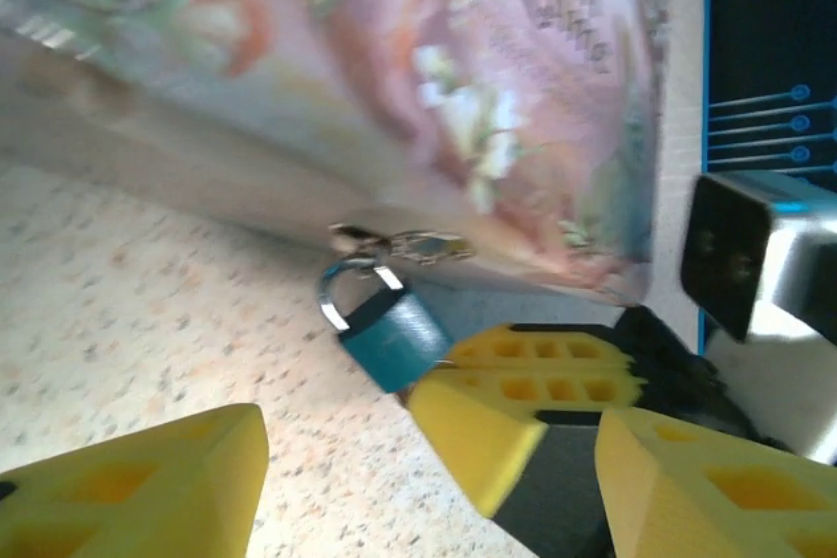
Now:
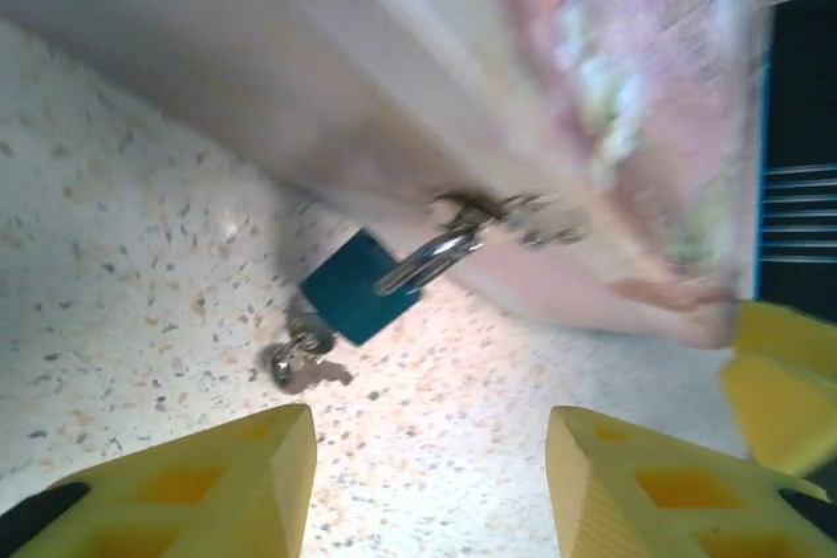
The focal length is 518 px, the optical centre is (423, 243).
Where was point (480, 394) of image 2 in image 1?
hidden
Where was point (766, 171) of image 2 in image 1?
[709, 105]
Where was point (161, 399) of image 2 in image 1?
[92, 353]
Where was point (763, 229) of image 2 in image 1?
[708, 159]
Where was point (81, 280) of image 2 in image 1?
out of view
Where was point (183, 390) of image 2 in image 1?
[114, 343]
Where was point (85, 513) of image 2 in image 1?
on the gripper
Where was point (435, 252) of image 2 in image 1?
moved
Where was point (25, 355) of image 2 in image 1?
out of view
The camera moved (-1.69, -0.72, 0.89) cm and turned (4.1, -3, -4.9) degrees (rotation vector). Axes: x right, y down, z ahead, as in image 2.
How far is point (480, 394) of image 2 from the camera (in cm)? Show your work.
In image 1: hidden, so can't triangulate
Estimated depth ≈ 21.5 cm
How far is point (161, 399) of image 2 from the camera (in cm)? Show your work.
In image 1: (92, 353)
Lens distortion: small
With the camera's turn undone = (92, 353) rotated by (-4.1, 3, 4.9) degrees = (115, 361)
Parallax in x = 115 - 161 = -46 px
Pixels from centre = 115 - 423 = -308 px
Depth = (focal length · move right - pixels from centre · move ahead) / parallax = (518 · (-1.69) - (-308) · 0.89) / (-46) = (-875.42 - (-274.12)) / (-46) = -601.3 / (-46) = 13.1 cm
